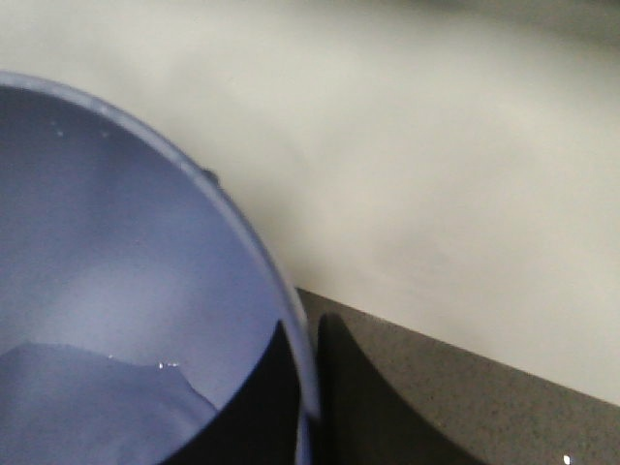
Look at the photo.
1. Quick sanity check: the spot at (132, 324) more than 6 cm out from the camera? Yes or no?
yes
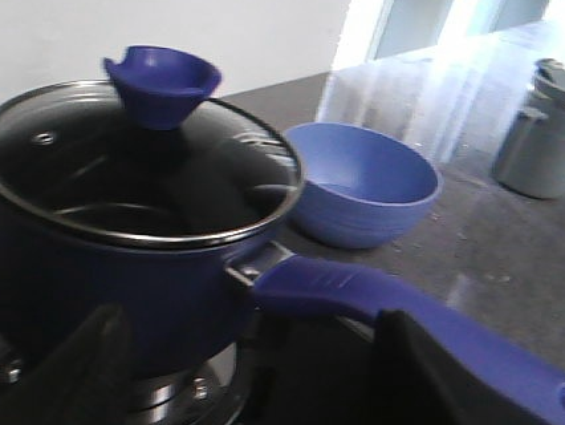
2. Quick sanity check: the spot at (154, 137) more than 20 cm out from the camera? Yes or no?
yes
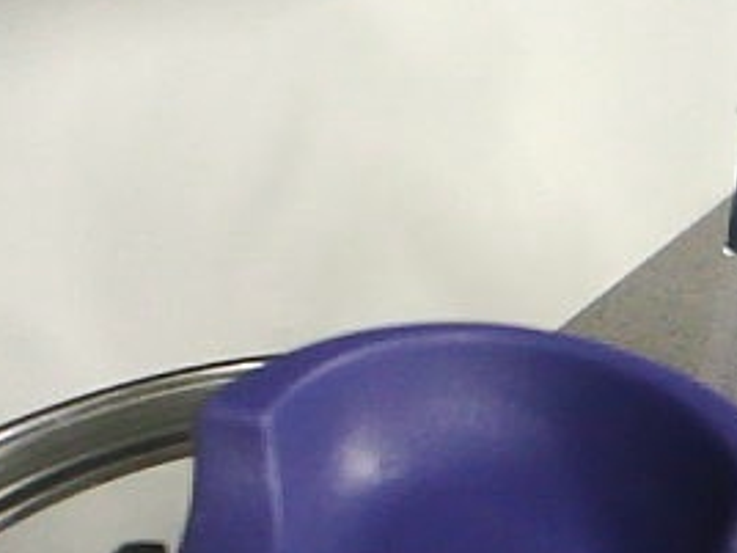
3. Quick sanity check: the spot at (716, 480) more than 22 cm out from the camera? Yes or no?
no
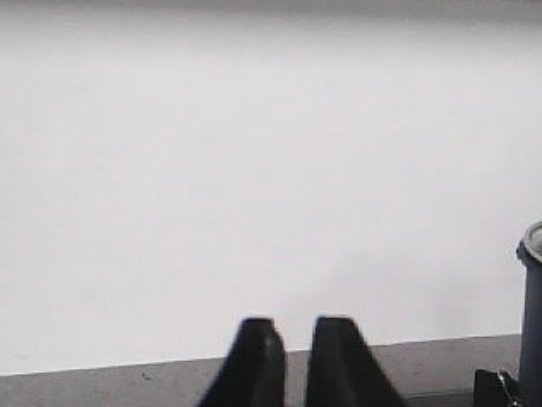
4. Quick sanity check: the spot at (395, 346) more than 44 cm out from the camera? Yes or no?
yes
